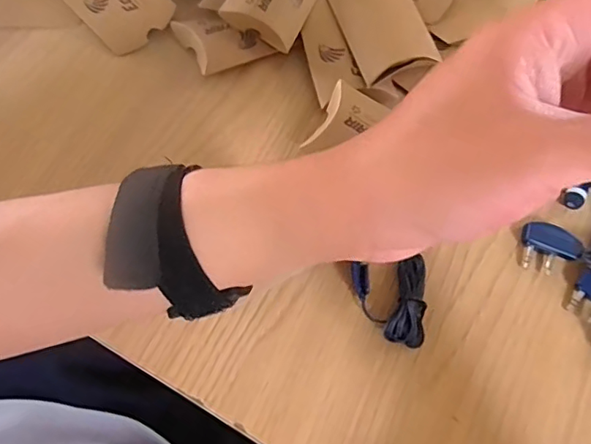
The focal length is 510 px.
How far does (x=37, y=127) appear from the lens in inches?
12.96

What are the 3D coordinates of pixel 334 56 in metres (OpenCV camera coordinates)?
(0.027, -0.119, 0.356)

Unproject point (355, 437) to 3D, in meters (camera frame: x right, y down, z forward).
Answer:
(0.030, 0.114, 0.304)

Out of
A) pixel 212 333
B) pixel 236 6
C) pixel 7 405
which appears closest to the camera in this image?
pixel 212 333

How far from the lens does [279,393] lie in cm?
30.5

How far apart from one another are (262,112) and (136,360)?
0.179 metres

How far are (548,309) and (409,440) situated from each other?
120 millimetres

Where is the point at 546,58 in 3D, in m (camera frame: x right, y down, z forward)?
(0.082, -0.055, 0.172)

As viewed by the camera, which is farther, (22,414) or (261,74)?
(22,414)

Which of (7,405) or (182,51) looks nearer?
(182,51)

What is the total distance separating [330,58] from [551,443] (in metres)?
0.265

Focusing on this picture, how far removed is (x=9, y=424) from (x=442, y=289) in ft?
1.221

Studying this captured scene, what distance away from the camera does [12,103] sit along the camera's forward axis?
12.90 inches

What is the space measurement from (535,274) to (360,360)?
5.02 inches

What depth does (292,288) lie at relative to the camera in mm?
322

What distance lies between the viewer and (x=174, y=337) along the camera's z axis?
11.90 inches

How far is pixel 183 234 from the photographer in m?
0.196

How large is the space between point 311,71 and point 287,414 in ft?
0.719

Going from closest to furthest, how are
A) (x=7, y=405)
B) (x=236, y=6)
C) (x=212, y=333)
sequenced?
(x=212, y=333)
(x=236, y=6)
(x=7, y=405)

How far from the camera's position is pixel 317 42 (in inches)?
14.08

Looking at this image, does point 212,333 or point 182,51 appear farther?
point 182,51

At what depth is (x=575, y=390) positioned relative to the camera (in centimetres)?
33.2

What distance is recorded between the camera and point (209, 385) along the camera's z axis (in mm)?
299
